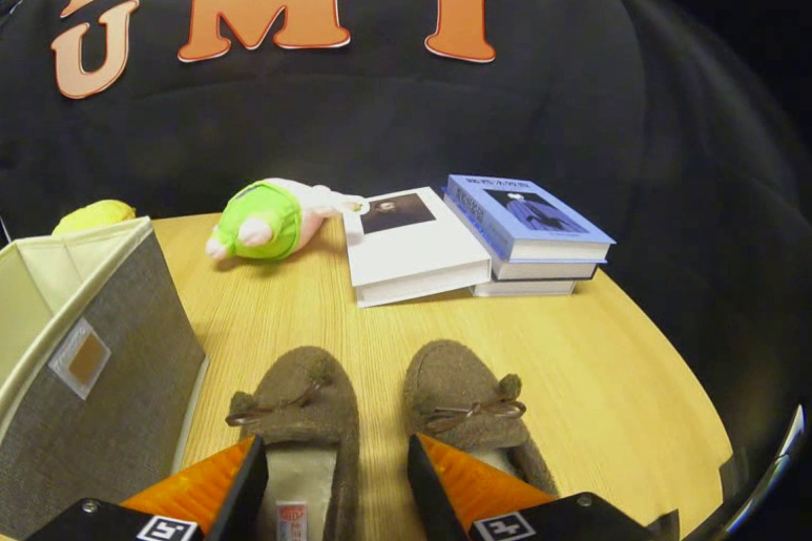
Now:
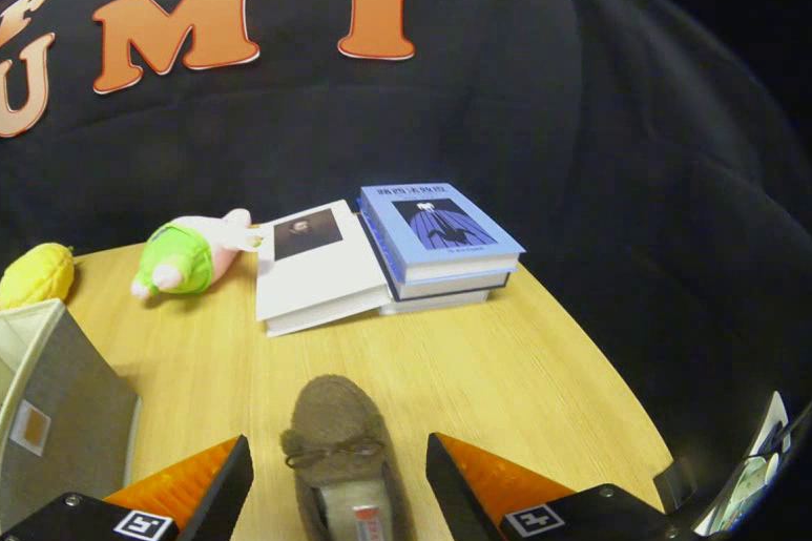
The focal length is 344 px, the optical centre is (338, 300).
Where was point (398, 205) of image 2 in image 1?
[490, 192]
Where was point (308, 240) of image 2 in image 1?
[397, 218]
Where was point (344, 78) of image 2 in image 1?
[428, 73]
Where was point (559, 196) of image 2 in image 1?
[620, 210]
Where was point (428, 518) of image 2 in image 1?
hidden
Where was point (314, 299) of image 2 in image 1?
[415, 270]
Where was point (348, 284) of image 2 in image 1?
[448, 257]
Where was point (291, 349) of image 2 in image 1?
[384, 320]
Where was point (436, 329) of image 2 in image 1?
[530, 313]
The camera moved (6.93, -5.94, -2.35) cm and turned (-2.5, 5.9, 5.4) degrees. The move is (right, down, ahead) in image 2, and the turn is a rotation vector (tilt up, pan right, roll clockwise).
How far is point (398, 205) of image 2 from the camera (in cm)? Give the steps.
Same point in image 1: (490, 192)
Lens distortion: too large to triangulate
Depth by eye ≈ 48.7 cm
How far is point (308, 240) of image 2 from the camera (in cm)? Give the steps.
Same point in image 1: (397, 218)
Lens distortion: too large to triangulate
Depth by eye ≈ 50.7 cm
